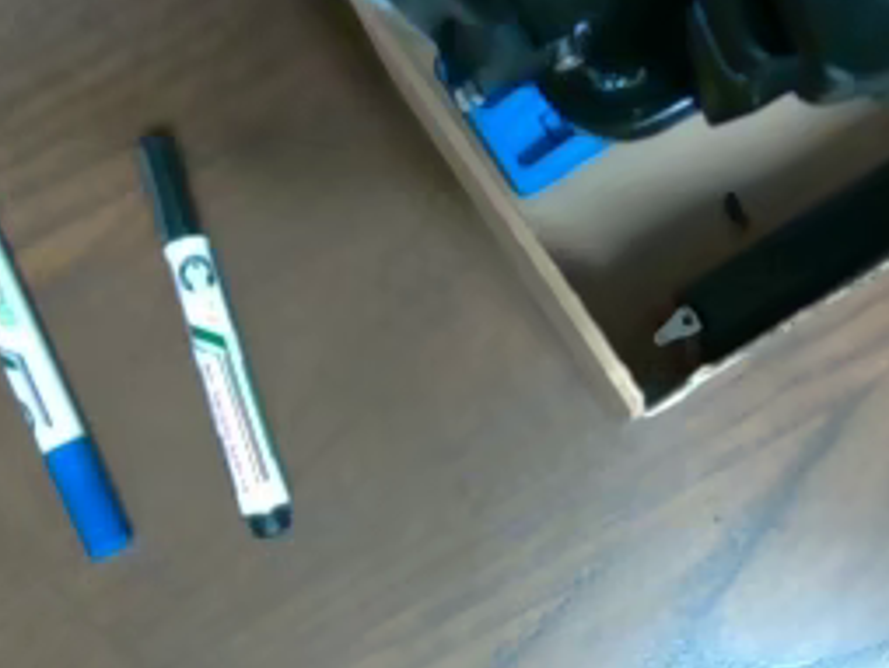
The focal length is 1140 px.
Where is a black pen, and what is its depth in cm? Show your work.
Location: (218, 347)
Endpoints: (148, 134), (275, 534)
Apparent span = √((275 - 148)² + (534 - 134)²) = 420 px
Actual span ≈ 13.9 cm
Depth = focal length · actual span / apparent span = 1140 · 13.9 / 420 = 37.7 cm
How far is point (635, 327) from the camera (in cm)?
36.9
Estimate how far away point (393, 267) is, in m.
0.380
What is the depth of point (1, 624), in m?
0.378
